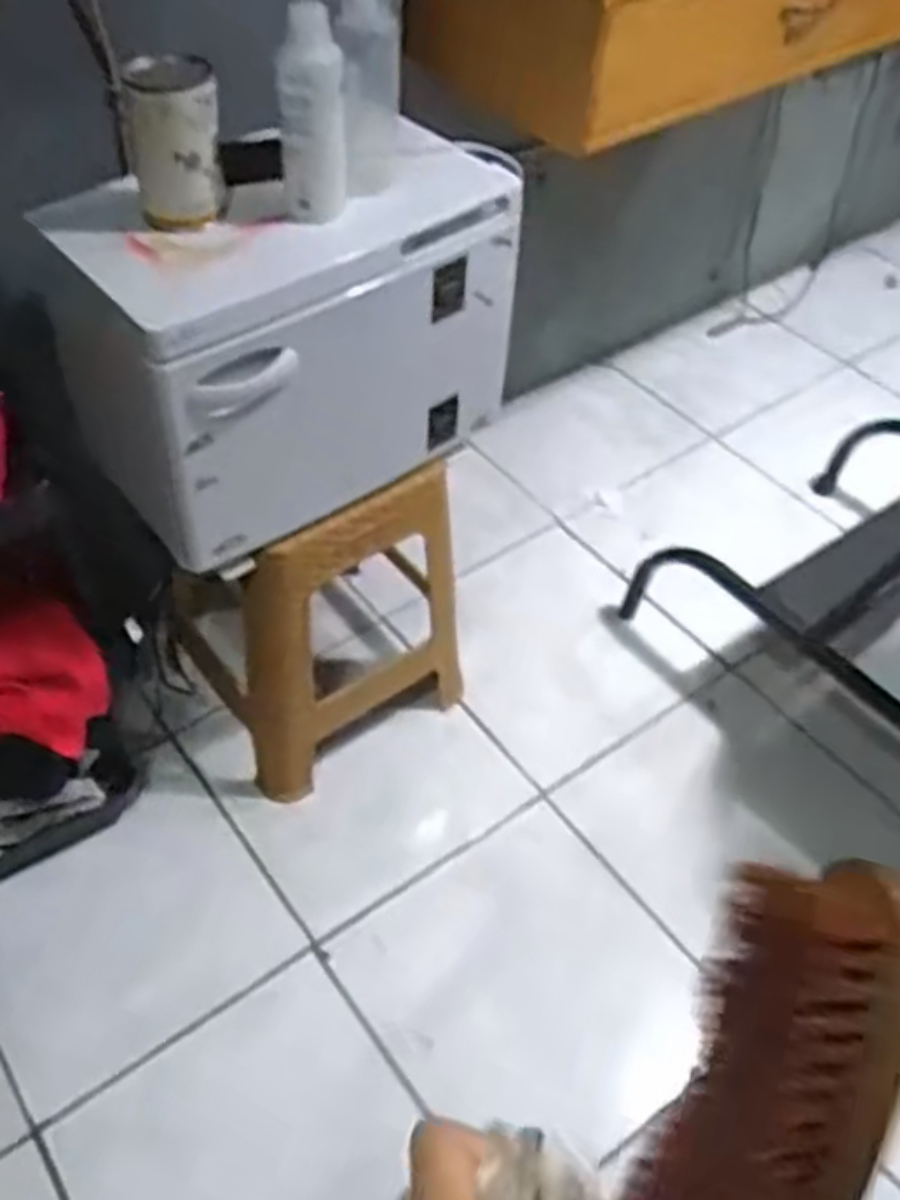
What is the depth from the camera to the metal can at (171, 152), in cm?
101.7
